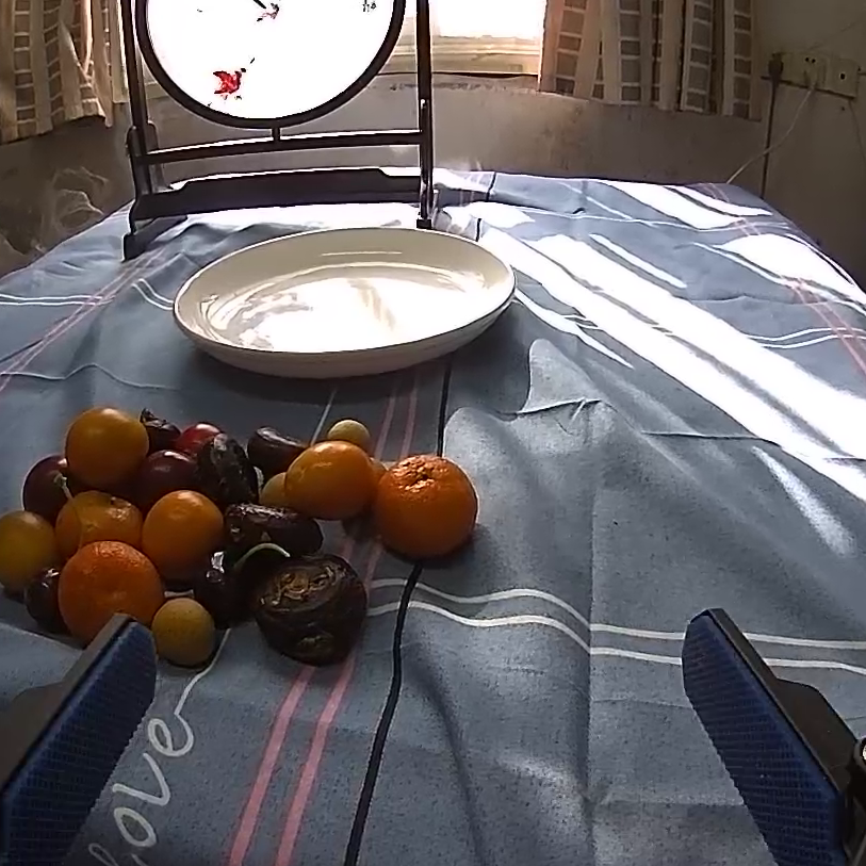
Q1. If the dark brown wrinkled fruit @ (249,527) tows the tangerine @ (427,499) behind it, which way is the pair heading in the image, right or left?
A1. left

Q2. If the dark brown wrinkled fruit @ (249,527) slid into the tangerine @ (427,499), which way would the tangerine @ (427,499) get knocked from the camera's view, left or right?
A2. right

